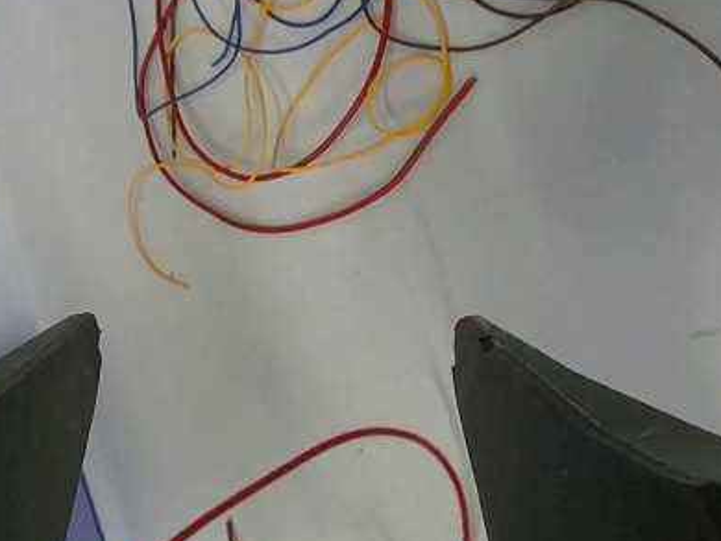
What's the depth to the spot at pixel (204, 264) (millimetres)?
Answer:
389mm
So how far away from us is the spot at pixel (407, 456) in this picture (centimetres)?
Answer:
34.0cm
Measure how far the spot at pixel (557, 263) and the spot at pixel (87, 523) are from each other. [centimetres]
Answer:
37.3cm
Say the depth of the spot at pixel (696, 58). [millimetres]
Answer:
248mm
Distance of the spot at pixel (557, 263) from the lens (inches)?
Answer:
11.3in
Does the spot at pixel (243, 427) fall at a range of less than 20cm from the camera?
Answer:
no
